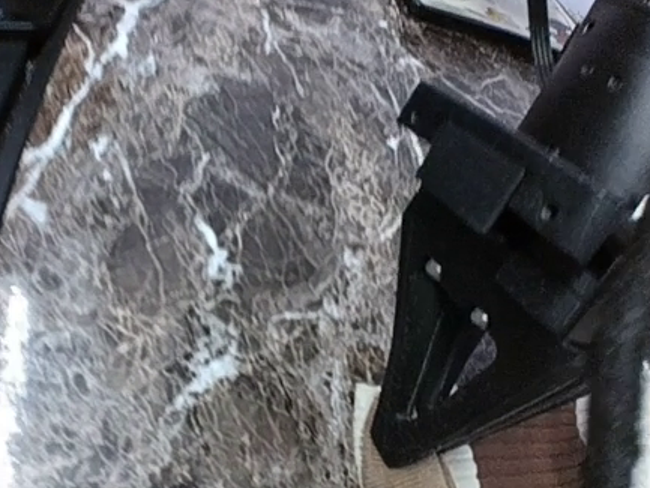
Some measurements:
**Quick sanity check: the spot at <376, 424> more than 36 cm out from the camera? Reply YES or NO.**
NO

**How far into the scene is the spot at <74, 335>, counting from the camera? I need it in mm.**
154 mm

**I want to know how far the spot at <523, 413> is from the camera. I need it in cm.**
12.8 cm

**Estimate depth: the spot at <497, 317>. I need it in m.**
0.116 m

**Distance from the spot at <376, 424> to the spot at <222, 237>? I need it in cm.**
9.0 cm

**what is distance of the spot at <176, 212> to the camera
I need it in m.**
0.195 m

